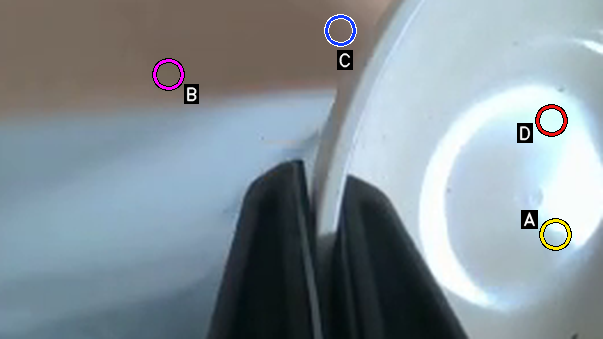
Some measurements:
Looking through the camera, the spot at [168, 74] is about 0.221m away.
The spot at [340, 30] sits 0.247m from the camera.
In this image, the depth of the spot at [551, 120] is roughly 0.184m.
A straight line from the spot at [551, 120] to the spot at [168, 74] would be 0.106m long.
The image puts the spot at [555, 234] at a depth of 0.190m.
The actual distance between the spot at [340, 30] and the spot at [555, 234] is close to 0.098m.
